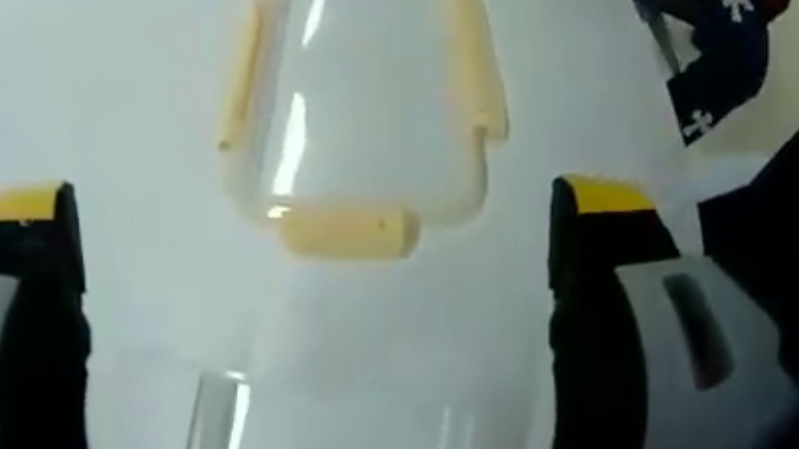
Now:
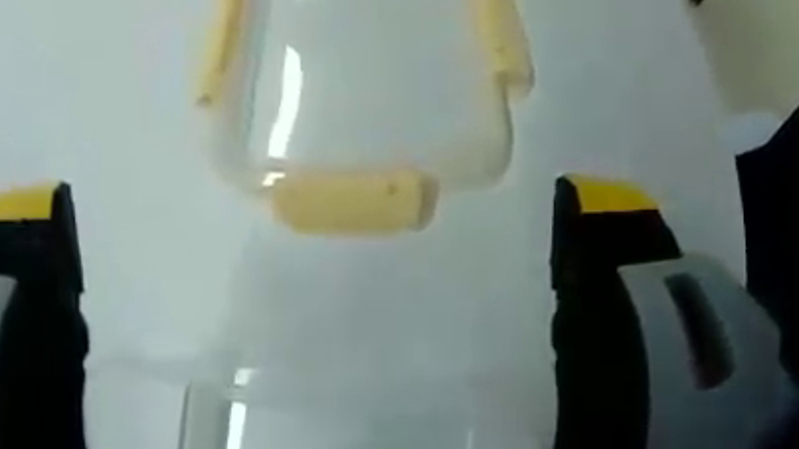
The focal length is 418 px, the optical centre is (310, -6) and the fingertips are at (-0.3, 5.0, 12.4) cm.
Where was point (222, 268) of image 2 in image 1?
[232, 286]
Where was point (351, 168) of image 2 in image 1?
[348, 205]
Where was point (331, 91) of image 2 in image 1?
[334, 138]
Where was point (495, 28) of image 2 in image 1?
[477, 87]
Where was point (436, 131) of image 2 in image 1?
[421, 176]
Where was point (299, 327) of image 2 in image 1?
[299, 338]
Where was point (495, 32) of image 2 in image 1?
[477, 90]
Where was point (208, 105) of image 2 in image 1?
[227, 150]
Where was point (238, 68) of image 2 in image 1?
[253, 117]
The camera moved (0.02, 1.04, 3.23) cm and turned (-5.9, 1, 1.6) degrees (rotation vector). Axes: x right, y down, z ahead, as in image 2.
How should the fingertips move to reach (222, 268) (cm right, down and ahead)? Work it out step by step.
Same point in image 1: (232, 286)
Lens distortion: too large to triangulate
Depth ≈ 15.5 cm
Right of the camera ≈ -3.9 cm
Down from the camera ≈ 12.2 cm
From the fingertips = (right, down, depth) − fingertips = (-3.9, 12.2, 15.5) − (-0.3, 5.0, 12.4) = (-3.6, 7.2, 3.1) cm
Between the fingers? no
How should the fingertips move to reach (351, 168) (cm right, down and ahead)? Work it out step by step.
Same point in image 1: (348, 205)
Lens distortion: too large to triangulate
Depth ≈ 17.0 cm
Right of the camera ≈ 1.8 cm
Down from the camera ≈ 7.6 cm
From the fingertips = (right, down, depth) − fingertips = (1.8, 7.6, 17.0) − (-0.3, 5.0, 12.4) = (2.1, 2.6, 4.6) cm
Between the fingers? no
